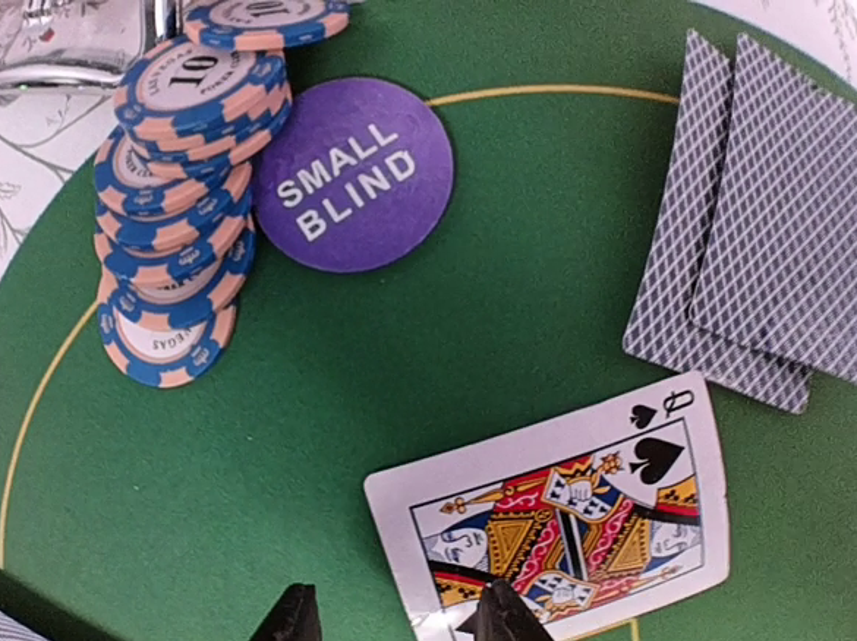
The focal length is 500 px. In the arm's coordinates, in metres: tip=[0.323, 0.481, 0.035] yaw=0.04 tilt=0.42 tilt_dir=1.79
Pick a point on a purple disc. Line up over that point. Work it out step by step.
Purple disc: pixel (353, 183)
Where the gripper would land: (403, 567)
Offset right in the image ≈ -0.008 m
Offset up in the image ≈ 0.088 m
Image right, in the arm's axes = (cos(yaw), sin(yaw)) = (cos(0.04), sin(0.04)) = (0.999, 0.040)
Image up, in the arm's axes = (-sin(yaw), cos(yaw)) = (-0.040, 0.999)
Move = offset right · image right + offset up · image up = -0.008 · (0.999, 0.040) + 0.088 · (-0.040, 0.999) = (-0.012, 0.088) m
Goal = tip + move = (0.323, 0.481) + (-0.012, 0.088) = (0.311, 0.569) m
Distance to move = √((-0.012)² + 0.088²) = 0.089 m
Lined up before the move (within 0.02 m)? 0.089 ≥ 0.02, so no
